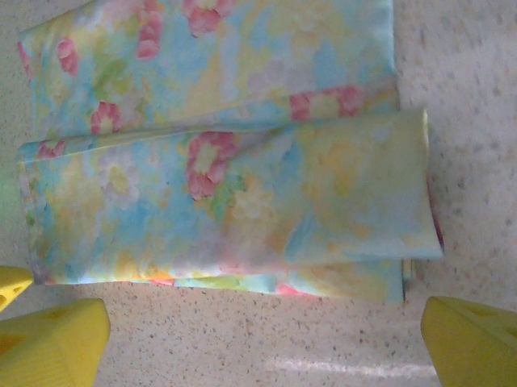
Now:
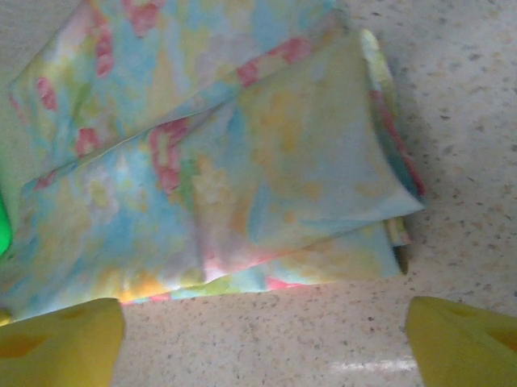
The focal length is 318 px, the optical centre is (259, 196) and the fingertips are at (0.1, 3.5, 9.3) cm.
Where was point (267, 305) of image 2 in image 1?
[268, 306]
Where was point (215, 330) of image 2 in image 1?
[208, 319]
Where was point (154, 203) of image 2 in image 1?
[175, 203]
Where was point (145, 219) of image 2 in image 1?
[160, 215]
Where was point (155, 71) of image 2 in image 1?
[203, 72]
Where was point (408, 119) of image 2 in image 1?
[431, 179]
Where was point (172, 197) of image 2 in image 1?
[198, 203]
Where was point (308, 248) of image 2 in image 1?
[328, 267]
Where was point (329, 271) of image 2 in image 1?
[342, 288]
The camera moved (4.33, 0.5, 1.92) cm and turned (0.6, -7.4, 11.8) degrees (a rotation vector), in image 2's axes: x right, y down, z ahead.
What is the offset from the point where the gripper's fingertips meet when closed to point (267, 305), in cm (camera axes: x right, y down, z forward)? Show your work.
Match in image 1: (268, 306)
Lens distortion: small
Without the rotation = (268, 306) rotated by (-0.6, 7.4, -11.8) degrees = (333, 303)
Shift in x = 333 - 267 = 66 px
Pixels from centre = 333 - 259 = 74 px
Depth = (focal length * move right - pixels from centre * move ahead) / shift = (318 * 4.33 - 74 * 1.92) / 66 = (1376.94 - 142.08) / 66 = 1234.86 / 66 = 18.7 cm
Right of the camera = (x - centre x) * depth / focal length = (267 - 259) * 18.7 / 318 = 0.5 cm
Down from the camera = (y - centre y) * depth / focal length = (305 - 196) * 18.7 / 318 = 6.4 cm
Offset = (right, down, depth) - fingertips = (0.5, 6.4, 18.7) - (0.1, 3.5, 9.3) = (0.4, 2.9, 9.4) cm
Would the fingertips close on that exact spot? no
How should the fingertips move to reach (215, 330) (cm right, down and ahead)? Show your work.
Match in image 1: (208, 319)
Lens distortion: small
Without the rotation = (208, 319) rotated by (-0.6, 7.4, -11.8) degrees = (275, 326)
Shift in x = 275 - 215 = 60 px
Pixels from centre = 275 - 259 = 16 px
Depth = (focal length * move right - pixels from centre * move ahead) / shift = (318 * 4.33 - 16 * 1.92) / 60 = (1376.94 - 30.72) / 60 = 1346.22 / 60 = 22.4 cm
Right of the camera = (x - centre x) * depth / focal length = (215 - 259) * 22.4 / 318 = -3.1 cm
Down from the camera = (y - centre y) * depth / focal length = (330 - 196) * 22.4 / 318 = 9.4 cm
Offset = (right, down, depth) - fingertips = (-3.1, 9.4, 22.4) - (0.1, 3.5, 9.3) = (-3.2, 5.9, 13.1) cm
Would the fingertips close on that exact spot? no
